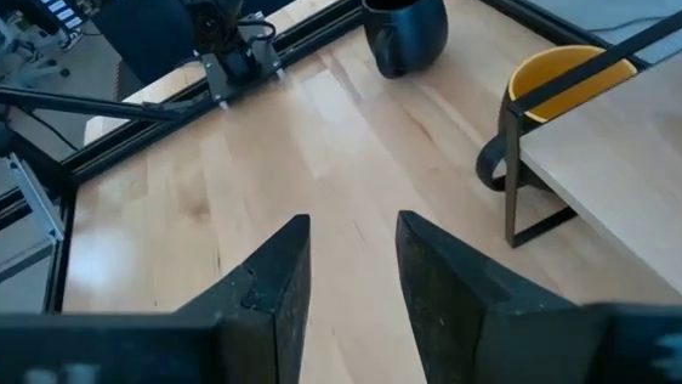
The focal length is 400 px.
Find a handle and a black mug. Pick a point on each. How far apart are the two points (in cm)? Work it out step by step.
Handle: at (386, 56), depth ≈ 49.9 cm
Black mug: at (405, 15), depth ≈ 46.5 cm
Offset in the image plane ≈ 4.2 cm
Depth offset = 49.9 - 46.5 = 3.4 cm
Distance = sqrt(offset in the image plane^2 + depth offset^2) = sqrt(4.2^2 + 3.4^2) = 5.4 cm
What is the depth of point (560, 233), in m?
0.355
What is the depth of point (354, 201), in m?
0.456
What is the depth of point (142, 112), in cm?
64.1
